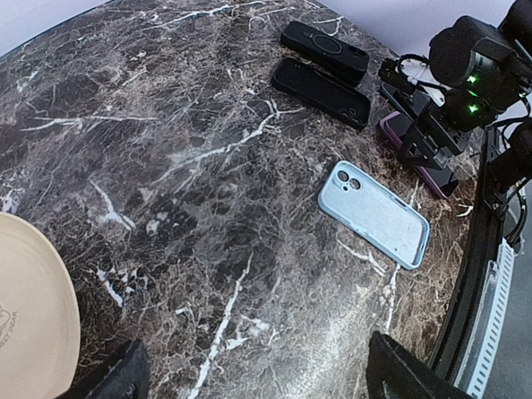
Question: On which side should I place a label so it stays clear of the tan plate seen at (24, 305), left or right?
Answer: right

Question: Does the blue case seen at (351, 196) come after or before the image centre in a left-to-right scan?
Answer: after

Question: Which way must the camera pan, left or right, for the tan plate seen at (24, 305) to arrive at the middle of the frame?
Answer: left

